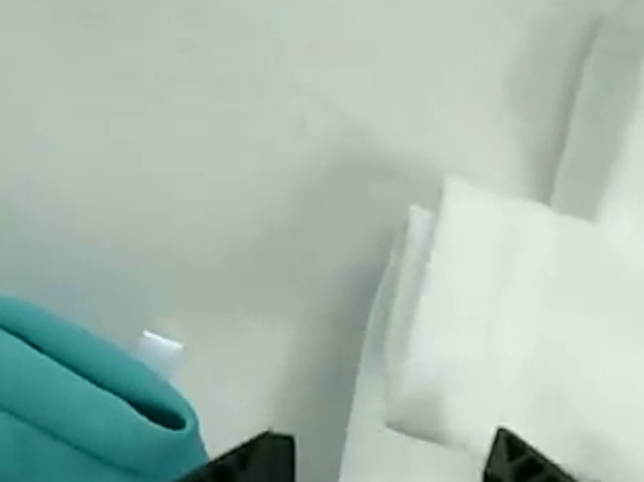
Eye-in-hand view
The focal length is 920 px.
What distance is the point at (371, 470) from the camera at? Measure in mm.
184 mm
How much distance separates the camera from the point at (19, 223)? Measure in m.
0.184 m
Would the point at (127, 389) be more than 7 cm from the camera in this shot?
yes
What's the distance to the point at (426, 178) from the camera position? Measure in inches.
6.9 in
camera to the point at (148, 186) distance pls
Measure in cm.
18.0 cm
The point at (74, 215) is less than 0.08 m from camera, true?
no
